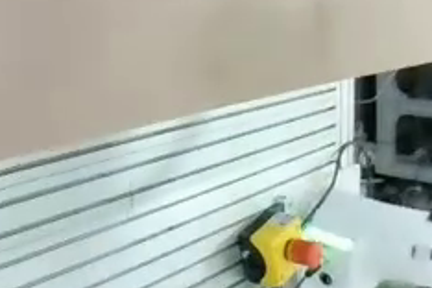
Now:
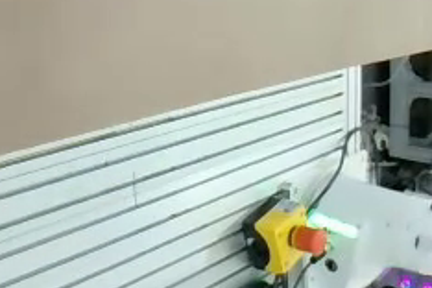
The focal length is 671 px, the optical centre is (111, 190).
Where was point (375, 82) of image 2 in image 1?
[362, 98]
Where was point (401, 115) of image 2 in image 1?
[387, 132]
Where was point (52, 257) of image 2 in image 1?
[48, 269]
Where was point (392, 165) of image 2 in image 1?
[378, 181]
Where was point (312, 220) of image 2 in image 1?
[307, 233]
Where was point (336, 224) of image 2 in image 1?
[331, 237]
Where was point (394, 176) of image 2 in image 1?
[379, 193]
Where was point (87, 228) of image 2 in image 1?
[83, 239]
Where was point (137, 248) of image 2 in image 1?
[133, 260]
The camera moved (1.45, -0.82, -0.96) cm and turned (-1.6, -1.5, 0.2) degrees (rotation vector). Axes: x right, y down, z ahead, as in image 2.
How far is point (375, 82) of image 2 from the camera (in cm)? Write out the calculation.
Same point in image 1: (362, 98)
Lens distortion: too large to triangulate
Estimated depth ≈ 261.1 cm
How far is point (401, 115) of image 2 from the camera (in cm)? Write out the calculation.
Same point in image 1: (387, 132)
Lens distortion: too large to triangulate
Estimated depth ≈ 255.2 cm
